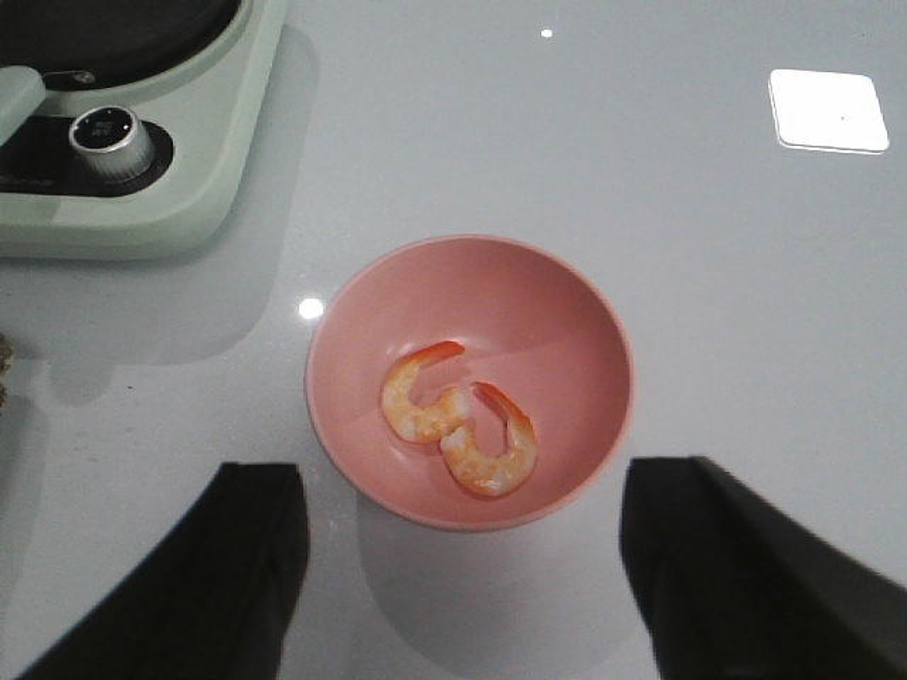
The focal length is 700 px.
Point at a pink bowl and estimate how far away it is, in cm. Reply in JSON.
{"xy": [540, 333], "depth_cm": 33.5}
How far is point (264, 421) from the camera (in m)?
0.340
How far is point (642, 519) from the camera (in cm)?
10.2
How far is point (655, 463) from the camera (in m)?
0.107
